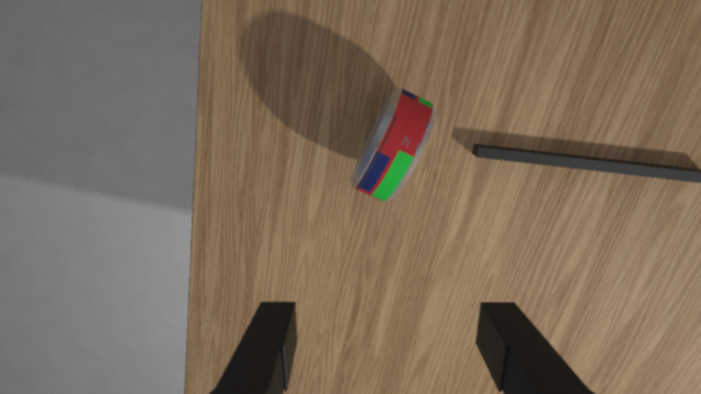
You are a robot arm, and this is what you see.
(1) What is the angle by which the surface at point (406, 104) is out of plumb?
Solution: 34°
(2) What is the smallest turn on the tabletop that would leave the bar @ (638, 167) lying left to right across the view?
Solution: 6°
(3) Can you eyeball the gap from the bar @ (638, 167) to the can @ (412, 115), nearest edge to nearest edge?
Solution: 5.3 centimetres
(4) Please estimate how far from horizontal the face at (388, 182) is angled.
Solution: 25°
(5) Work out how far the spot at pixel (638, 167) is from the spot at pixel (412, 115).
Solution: 20.8 centimetres
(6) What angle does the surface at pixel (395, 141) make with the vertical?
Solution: 76°
